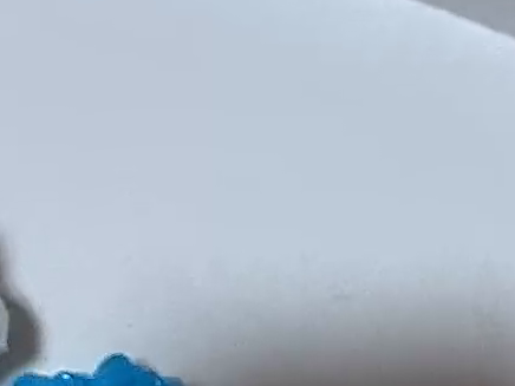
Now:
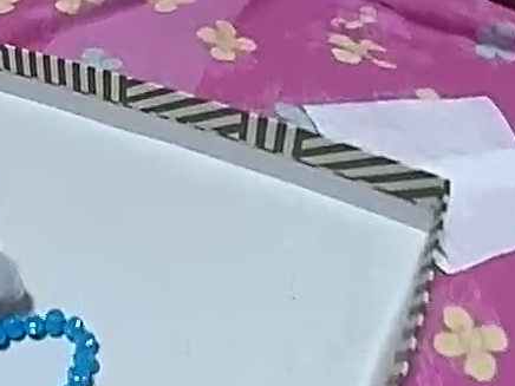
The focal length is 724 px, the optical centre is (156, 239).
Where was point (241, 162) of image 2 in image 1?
[447, 2]
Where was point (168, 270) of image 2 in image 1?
[326, 252]
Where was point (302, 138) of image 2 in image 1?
out of view
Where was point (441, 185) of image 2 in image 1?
out of view
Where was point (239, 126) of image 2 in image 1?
out of view
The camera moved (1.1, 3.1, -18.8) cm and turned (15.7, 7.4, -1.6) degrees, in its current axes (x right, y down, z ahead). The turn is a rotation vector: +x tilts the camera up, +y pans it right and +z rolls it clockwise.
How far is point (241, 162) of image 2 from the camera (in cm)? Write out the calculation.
Same point in image 1: (447, 2)
Lens distortion: too large to triangulate
Estimated depth: about 38.7 cm
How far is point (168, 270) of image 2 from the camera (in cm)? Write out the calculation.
Same point in image 1: (326, 252)
Lens distortion: small
Corrected for the turn = (326, 252) rotated by (-15.7, -7.4, 1.6) degrees = (231, 458)
Disparity in y = 458 - 270 = 188 px
Pixels from centre = 458 - 239 = 219 px
Depth = (focal length * move down - pixels from centre * move ahead) / disparity = (724 * 3.1 - 219 * (-18.8)) / 188 = (2244.4 - (-4117.2)) / 188 = 6361.6 / 188 = 33.8 cm
